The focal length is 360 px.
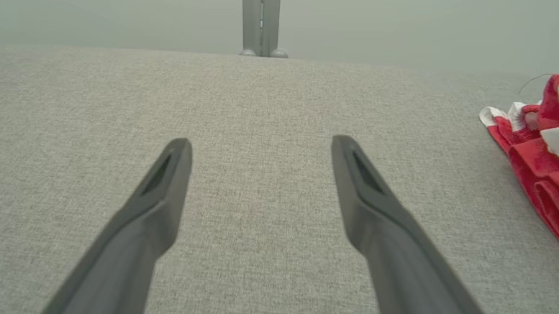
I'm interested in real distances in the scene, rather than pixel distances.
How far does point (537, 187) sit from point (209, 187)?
0.21 meters

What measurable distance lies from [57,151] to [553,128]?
340mm

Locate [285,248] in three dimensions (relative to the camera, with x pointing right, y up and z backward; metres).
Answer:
(0.003, -0.053, -0.214)

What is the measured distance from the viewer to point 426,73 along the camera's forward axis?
16.63 inches

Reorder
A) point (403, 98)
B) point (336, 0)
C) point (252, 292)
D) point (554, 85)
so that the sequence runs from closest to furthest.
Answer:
1. point (252, 292)
2. point (554, 85)
3. point (403, 98)
4. point (336, 0)

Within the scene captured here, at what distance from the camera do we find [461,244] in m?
0.23

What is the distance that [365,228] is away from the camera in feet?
0.28

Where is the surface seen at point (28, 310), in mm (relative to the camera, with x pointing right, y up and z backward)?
(-129, -80, -177)

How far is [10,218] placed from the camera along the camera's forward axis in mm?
212

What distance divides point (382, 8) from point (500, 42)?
0.803 feet

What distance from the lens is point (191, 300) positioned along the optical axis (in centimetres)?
18.9

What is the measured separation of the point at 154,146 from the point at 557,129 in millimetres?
268

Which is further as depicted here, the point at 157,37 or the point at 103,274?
the point at 157,37

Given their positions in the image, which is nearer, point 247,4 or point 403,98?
point 403,98

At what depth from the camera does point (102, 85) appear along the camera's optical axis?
0.34m

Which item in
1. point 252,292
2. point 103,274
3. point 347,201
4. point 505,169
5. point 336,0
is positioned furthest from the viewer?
point 336,0

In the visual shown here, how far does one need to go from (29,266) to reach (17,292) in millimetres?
15

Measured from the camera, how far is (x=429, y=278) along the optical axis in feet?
0.22

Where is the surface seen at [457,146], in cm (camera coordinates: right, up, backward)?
(14.4, 0.9, -30.0)

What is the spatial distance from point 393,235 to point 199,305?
0.14 m

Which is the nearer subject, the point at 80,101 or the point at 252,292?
the point at 252,292

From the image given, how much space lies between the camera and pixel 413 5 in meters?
0.67

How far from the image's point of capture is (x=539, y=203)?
25.1cm
